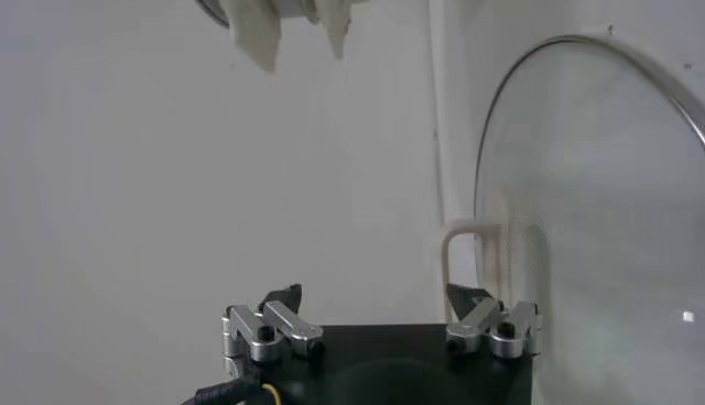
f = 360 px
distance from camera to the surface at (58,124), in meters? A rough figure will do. about 0.59 meters
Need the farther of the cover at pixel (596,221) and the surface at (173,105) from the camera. the surface at (173,105)
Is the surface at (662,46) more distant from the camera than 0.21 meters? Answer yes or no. no
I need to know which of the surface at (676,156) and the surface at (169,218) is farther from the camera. the surface at (169,218)
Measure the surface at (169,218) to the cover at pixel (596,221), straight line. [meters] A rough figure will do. about 0.60 meters
